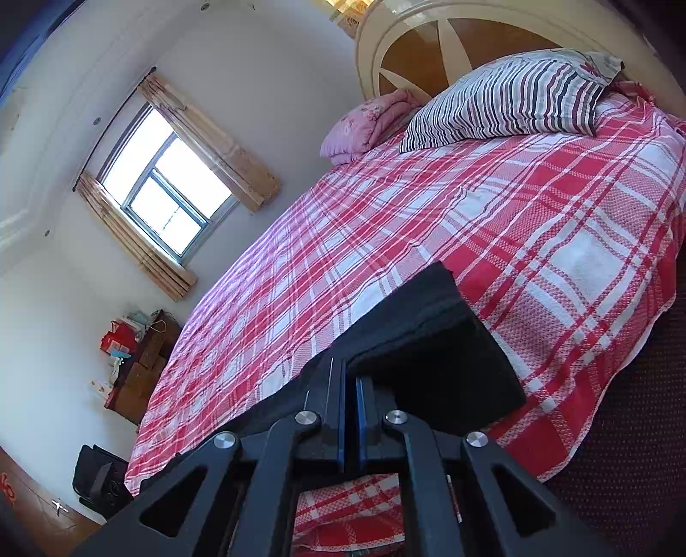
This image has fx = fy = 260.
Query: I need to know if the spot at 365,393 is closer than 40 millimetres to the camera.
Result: no
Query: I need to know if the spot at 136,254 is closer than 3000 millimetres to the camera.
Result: yes
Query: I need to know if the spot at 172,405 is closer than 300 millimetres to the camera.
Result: no
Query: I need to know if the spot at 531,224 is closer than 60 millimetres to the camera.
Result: no
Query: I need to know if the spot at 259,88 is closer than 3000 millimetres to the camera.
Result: yes
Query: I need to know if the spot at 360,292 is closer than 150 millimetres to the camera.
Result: no
